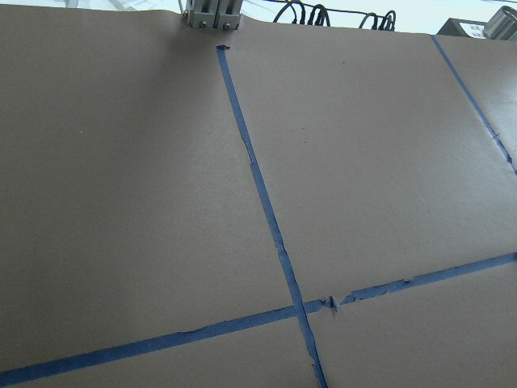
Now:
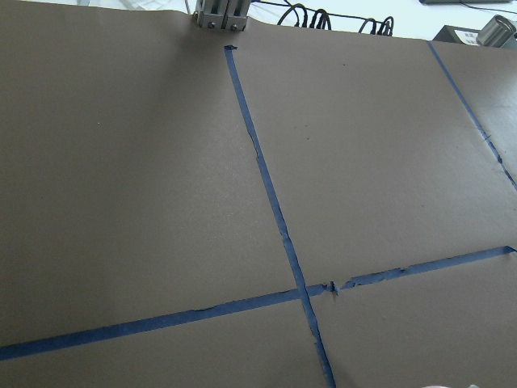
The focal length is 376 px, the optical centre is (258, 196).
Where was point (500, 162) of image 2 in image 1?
[510, 161]
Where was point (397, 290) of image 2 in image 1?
[401, 304]
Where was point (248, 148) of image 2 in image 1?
[241, 154]
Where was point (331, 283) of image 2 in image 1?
[330, 298]
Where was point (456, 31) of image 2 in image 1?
[462, 24]
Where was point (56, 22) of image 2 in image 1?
[38, 25]
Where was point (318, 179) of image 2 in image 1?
[316, 185]
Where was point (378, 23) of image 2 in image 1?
[379, 17]
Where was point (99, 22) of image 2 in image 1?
[84, 24]
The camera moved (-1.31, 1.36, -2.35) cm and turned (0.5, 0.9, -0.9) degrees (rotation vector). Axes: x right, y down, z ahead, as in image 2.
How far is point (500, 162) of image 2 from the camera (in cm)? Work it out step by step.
Same point in image 1: (510, 161)
Lens distortion: small
Without the rotation = (510, 161) rotated by (-0.5, -0.9, 0.9) degrees = (502, 169)
Shift in y = 169 − 162 = 7 px, too small to triangulate
Depth by eye ≈ 57.7 cm
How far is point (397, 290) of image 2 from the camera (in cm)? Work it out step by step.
Same point in image 1: (401, 304)
Lens distortion: small
Without the rotation = (401, 304) rotated by (-0.5, -0.9, 0.9) degrees = (393, 309)
Shift in y = 309 − 290 = 19 px
Pixels from centre = 309 − 196 = 113 px
Depth = (focal length × move down − pixels from centre × move ahead) / shift = (376 × 1.36 − 113 × (-2.35)) / 19 = (511.36 − (-265.55)) / 19 = 776.91 / 19 = 40.9 cm
